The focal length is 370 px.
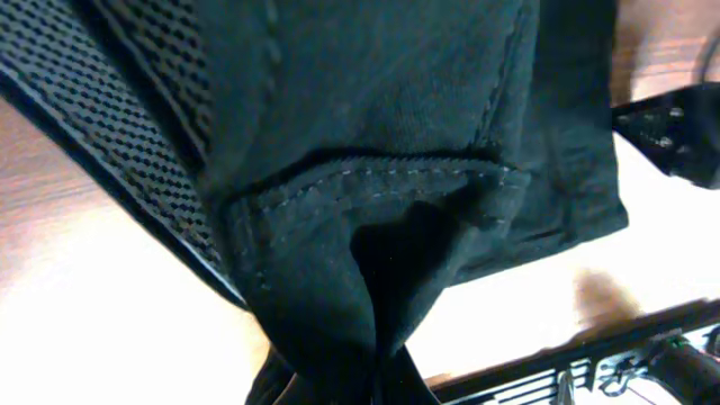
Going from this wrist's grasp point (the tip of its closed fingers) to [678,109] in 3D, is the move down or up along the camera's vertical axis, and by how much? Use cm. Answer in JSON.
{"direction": "up", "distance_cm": 10.1}

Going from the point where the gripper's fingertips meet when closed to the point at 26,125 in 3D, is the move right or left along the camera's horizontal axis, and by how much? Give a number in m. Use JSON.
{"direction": "left", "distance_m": 0.227}

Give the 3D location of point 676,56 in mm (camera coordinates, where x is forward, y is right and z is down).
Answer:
(321, 280, -130)

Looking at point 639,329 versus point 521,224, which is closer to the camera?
point 521,224

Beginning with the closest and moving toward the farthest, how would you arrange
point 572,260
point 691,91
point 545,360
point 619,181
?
point 691,91, point 619,181, point 572,260, point 545,360

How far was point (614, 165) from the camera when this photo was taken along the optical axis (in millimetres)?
343

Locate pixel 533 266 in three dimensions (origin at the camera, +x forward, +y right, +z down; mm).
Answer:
(388, 184, 67)

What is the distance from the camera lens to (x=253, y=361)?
0.365 metres

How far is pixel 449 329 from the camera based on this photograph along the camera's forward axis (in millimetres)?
401

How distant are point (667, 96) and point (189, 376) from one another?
47.5 centimetres

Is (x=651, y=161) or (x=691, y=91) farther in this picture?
(x=651, y=161)

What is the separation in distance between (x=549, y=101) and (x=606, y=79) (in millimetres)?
55

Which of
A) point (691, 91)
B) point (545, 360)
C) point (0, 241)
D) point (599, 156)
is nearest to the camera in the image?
point (691, 91)

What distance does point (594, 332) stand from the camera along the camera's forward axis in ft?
1.488

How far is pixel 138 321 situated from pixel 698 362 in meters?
0.600

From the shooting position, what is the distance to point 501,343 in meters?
0.428

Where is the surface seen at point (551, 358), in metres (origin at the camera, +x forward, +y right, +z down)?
(0.449, 0.236, 0.192)

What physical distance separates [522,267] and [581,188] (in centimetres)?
9.9

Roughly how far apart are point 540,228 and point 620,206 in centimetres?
8.8

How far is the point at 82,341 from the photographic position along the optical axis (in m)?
0.319

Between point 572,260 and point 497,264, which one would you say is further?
point 572,260

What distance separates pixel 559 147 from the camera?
32.8cm

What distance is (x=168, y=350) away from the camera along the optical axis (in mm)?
340

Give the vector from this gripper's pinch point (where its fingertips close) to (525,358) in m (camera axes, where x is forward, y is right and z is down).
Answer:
(0.351, 0.203, 0.157)

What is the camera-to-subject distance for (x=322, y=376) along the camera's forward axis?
0.204ft

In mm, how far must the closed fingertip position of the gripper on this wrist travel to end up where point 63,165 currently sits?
276

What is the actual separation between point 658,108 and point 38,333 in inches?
21.00
